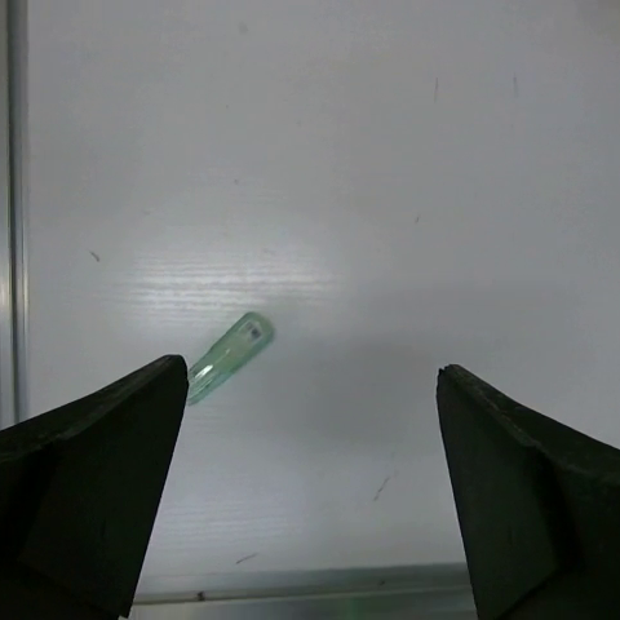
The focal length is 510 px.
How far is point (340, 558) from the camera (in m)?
0.390
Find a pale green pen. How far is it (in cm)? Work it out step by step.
Location: (249, 335)
Edges: (212, 346), (236, 370)
Size in the image = √((236 − 212)² + (370 − 346)²) = 34 px
Actual size ≈ 2.5 cm
Distance from the camera = focal length × actual size ÷ size in the image = 510 × 2.5 ÷ 34 = 37.5 cm
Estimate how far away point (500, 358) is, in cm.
39.9
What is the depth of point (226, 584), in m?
0.389
